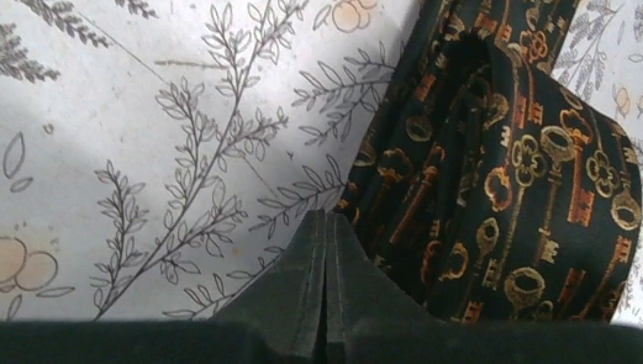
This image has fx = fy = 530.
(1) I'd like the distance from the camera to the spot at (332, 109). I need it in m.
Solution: Roughly 0.153 m from the viewpoint.
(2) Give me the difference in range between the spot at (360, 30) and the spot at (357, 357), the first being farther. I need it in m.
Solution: The spot at (360, 30) sits 0.115 m further back.
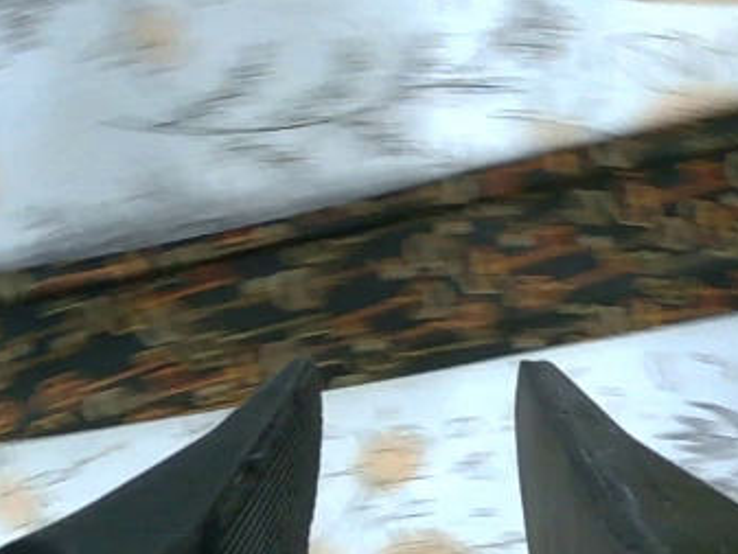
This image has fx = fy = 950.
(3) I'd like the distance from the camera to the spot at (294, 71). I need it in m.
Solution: Roughly 0.248 m from the viewpoint.
